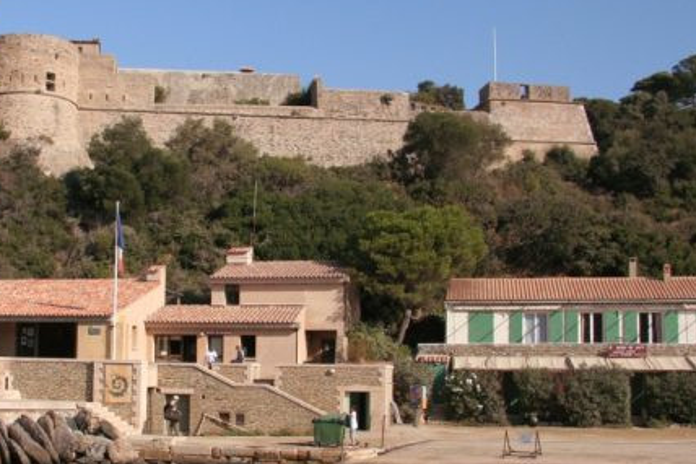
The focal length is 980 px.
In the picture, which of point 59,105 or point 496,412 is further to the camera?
point 59,105

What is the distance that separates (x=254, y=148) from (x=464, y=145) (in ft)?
39.9

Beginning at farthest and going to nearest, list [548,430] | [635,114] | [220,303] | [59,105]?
[635,114] > [59,105] > [220,303] > [548,430]

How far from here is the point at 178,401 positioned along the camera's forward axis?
98.0 feet

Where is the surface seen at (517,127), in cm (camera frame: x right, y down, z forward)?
(1031, -634, 6254)

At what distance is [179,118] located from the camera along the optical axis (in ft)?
191

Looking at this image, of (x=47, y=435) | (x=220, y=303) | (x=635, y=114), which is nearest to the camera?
(x=47, y=435)

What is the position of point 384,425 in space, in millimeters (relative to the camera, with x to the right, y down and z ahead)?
(1046, 5579, 28453)

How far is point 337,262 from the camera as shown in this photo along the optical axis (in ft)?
127

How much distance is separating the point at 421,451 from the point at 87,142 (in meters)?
36.2

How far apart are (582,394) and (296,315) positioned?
952 cm

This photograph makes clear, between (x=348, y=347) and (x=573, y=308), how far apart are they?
7847 mm

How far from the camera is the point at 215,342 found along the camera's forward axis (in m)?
33.4

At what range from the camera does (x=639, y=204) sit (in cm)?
5548

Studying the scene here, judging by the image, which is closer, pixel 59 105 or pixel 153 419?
pixel 153 419

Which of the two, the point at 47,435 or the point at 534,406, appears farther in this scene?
the point at 534,406

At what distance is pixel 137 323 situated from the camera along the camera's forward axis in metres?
32.7

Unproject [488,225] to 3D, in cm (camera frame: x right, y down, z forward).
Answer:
(670, -28, 4869)

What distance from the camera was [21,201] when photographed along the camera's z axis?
48.4 metres

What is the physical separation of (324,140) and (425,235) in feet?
81.6

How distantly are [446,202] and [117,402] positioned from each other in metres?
25.9

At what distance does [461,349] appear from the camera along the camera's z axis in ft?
114

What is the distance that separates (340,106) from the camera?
61.4 meters
